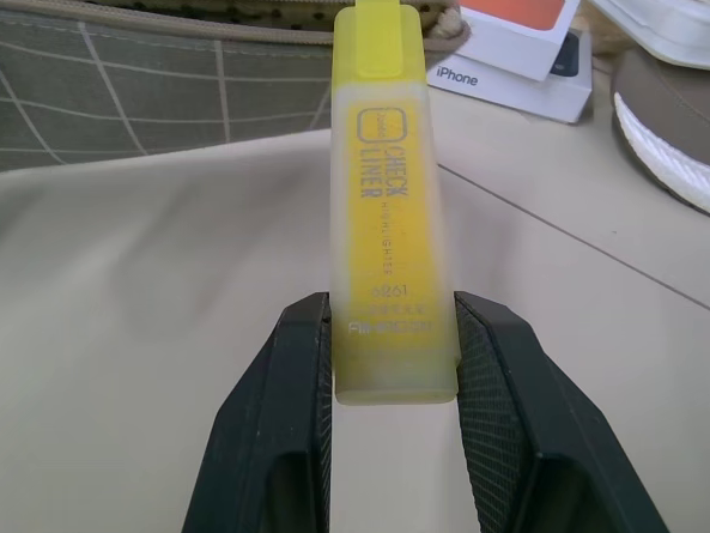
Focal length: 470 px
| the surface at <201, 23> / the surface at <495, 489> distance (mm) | 134 |
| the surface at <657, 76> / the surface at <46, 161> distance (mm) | 329 |
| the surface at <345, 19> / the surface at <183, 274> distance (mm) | 133 |
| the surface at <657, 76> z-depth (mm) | 284 |
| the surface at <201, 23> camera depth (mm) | 131 |
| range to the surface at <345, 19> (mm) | 124 |
